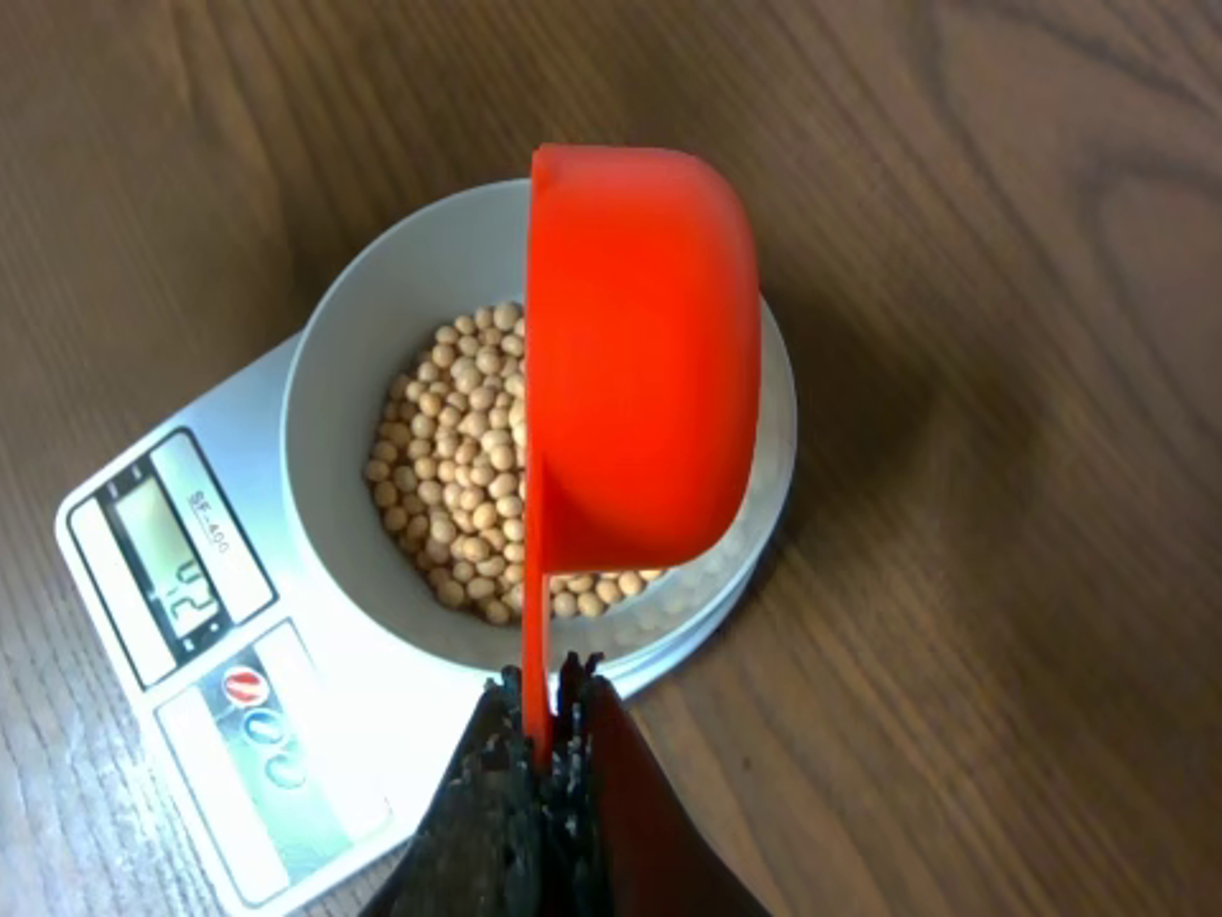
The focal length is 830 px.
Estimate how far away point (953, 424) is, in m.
0.259
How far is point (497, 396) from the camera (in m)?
0.227
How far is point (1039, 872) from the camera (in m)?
0.230
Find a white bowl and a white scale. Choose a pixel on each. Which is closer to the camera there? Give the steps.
White bowl: at (439, 268), depth ≈ 21.8 cm
White scale: at (304, 714), depth ≈ 24.6 cm
Depths: 21.8 < 24.6
Answer: white bowl
